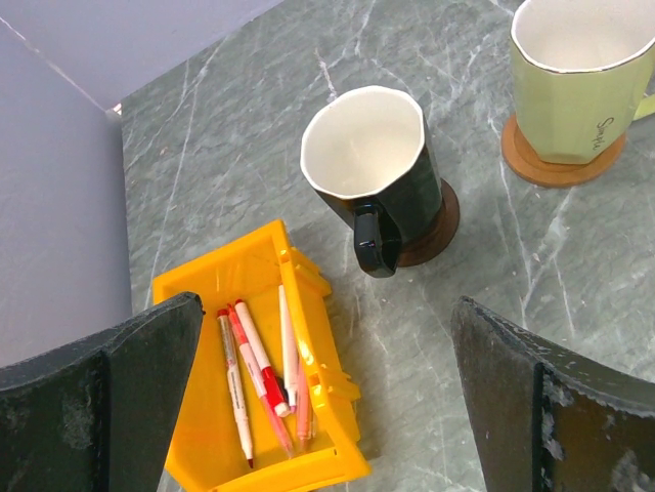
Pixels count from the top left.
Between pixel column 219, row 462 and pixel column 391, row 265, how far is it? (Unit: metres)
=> Roughly 0.193 metres in a straight line.
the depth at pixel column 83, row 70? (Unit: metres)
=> Somewhere near 0.598 metres.
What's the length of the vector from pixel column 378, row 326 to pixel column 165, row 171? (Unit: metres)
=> That's roughly 0.330 metres.
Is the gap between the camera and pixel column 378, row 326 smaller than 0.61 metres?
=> yes
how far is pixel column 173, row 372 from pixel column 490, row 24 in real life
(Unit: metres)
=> They're about 0.444 metres apart.
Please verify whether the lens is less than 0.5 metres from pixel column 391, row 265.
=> yes
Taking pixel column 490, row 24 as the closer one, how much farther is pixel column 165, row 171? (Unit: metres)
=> Just about 0.101 metres.
